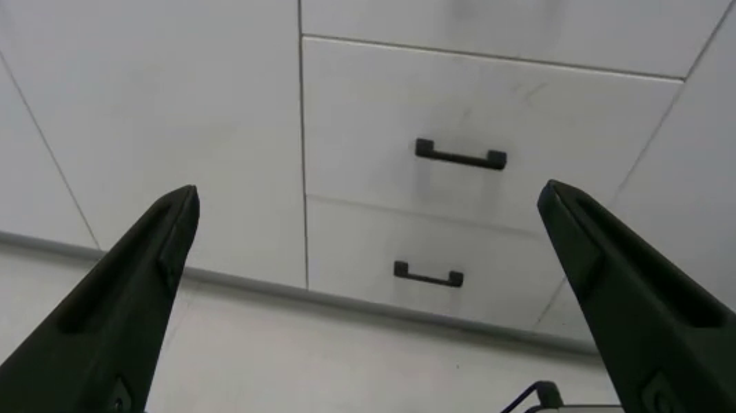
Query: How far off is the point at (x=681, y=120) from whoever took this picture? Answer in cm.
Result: 47.7 cm
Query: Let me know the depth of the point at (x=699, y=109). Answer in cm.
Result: 46.8 cm
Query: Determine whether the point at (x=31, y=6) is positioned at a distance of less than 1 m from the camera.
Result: yes
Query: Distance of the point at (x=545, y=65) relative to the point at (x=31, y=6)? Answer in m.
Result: 0.560 m
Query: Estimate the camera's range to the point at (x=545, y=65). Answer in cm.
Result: 46.1 cm
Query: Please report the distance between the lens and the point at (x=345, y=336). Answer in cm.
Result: 80.4 cm
